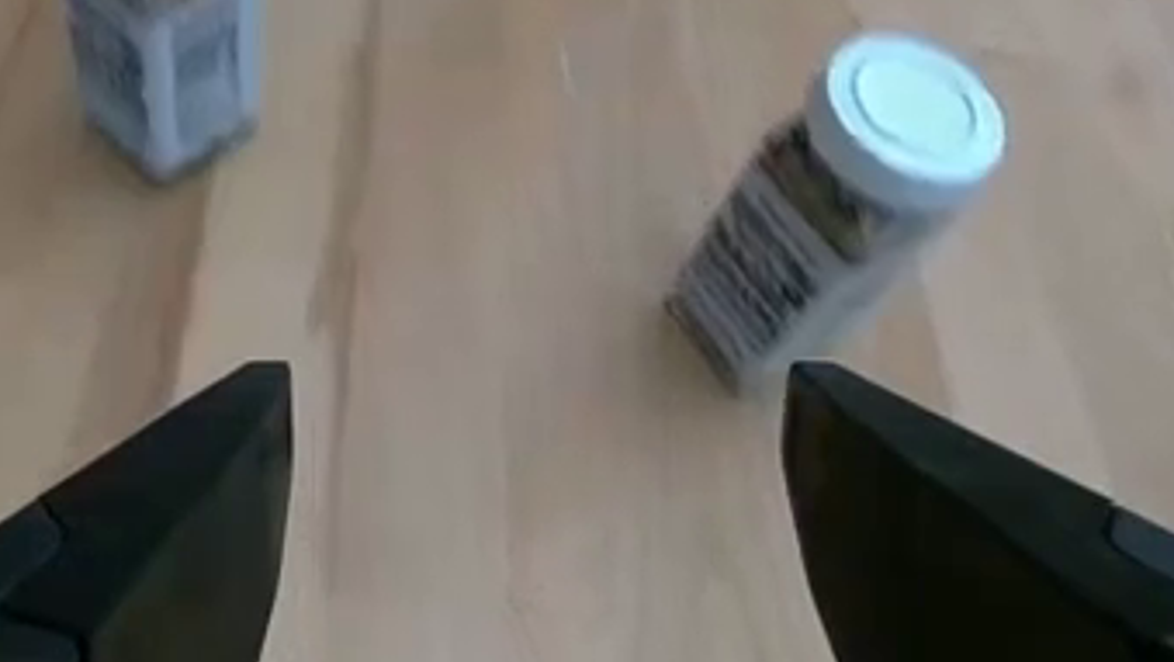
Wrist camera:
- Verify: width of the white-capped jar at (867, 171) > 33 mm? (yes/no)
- Yes
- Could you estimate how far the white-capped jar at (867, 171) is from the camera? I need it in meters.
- About 0.261 m
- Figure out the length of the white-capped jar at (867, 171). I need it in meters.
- About 0.109 m
